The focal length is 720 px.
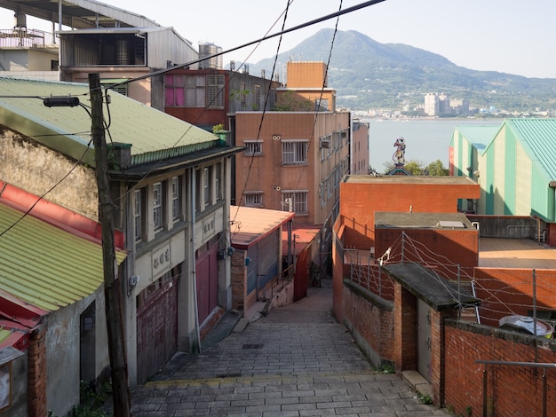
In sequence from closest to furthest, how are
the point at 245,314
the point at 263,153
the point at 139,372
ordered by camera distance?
the point at 139,372, the point at 245,314, the point at 263,153

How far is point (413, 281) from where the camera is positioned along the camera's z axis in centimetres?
1551

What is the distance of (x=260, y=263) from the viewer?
1231 inches

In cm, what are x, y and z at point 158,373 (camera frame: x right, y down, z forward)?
(-312, 431, 1878)

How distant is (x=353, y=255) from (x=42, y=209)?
14630 mm

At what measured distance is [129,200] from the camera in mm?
15898

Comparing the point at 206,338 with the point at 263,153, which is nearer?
the point at 206,338

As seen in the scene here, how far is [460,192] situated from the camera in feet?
101

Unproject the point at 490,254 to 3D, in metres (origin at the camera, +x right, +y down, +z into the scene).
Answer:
(8.51, 1.83, 28.77)

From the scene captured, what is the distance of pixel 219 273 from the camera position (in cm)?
2644

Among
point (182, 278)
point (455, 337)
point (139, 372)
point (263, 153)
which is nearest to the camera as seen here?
point (455, 337)

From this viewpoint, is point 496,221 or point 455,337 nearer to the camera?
point 455,337

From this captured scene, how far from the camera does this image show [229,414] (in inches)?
555

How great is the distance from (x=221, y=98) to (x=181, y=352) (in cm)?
2348

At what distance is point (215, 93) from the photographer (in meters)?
42.3

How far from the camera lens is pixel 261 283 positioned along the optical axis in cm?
3141

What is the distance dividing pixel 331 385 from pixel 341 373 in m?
1.67

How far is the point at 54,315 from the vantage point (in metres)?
11.9

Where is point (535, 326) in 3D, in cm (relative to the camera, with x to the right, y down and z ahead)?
(423, 194, 1184)

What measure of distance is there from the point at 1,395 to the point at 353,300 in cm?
1410

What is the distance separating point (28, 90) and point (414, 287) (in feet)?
35.7

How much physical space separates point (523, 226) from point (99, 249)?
22874 mm

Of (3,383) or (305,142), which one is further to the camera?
(305,142)
